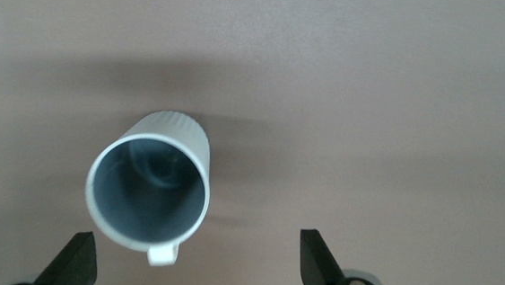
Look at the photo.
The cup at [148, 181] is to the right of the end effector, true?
No.
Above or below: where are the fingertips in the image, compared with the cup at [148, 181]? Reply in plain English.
In the image, the fingertips are below the cup at [148, 181].
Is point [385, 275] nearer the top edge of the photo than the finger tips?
No.
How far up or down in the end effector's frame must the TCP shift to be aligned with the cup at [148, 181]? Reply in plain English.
In the gripper's own frame, the vertical correction needed to align with the cup at [148, 181] is 1.0 inches down.
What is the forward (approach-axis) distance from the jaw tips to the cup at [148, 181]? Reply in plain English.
The approach depth from the fingertips to the cup at [148, 181] is about 6.4 inches.
